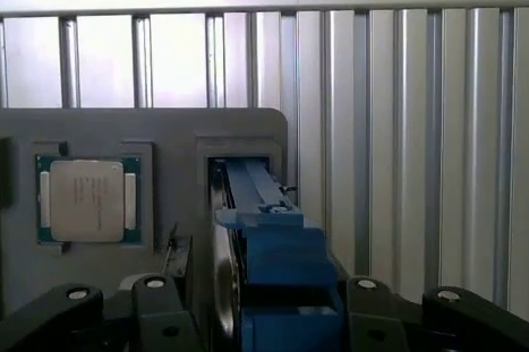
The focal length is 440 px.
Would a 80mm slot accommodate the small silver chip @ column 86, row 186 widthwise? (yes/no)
Yes
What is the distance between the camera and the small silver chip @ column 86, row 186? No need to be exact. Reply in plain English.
The z-distance from the camera to the small silver chip @ column 86, row 186 is 22cm.
